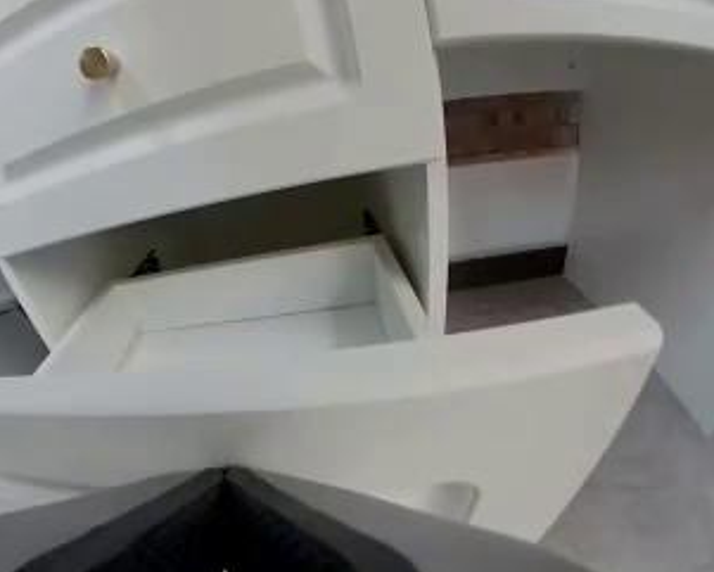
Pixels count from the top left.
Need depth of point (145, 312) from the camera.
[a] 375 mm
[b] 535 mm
[a]
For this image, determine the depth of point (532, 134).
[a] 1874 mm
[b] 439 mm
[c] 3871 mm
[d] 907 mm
[d]
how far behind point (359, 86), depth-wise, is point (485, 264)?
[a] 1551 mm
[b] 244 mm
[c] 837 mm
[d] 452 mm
[c]
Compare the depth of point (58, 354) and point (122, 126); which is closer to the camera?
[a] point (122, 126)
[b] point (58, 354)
[a]
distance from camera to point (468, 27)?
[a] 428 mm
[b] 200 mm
[b]
